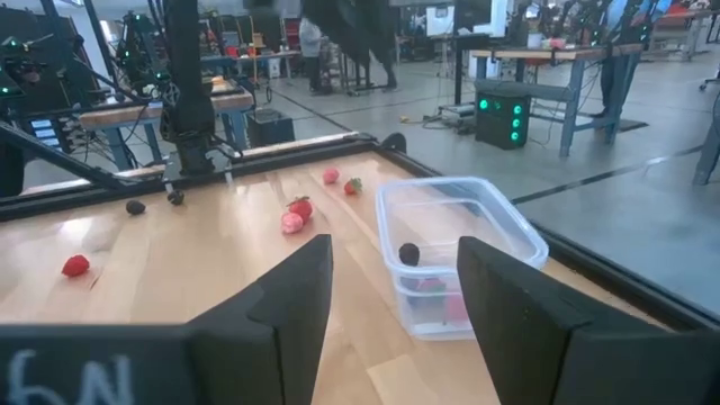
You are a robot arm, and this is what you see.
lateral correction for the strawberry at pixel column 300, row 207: 9.2 centimetres left
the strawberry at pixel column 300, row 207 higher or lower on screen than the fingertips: higher
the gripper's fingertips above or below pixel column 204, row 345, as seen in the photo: above
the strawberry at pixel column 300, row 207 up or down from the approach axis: down
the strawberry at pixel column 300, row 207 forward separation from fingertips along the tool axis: 38.2 centimetres
